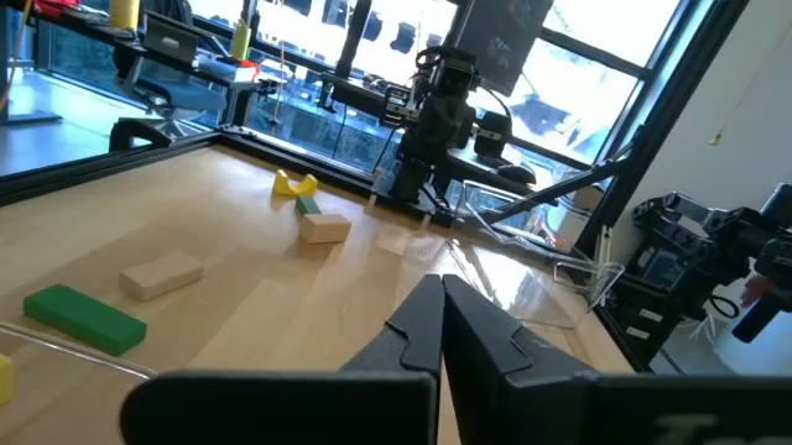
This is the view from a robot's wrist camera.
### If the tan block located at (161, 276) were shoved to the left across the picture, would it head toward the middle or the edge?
The edge

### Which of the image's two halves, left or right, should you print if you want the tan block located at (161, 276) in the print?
Left

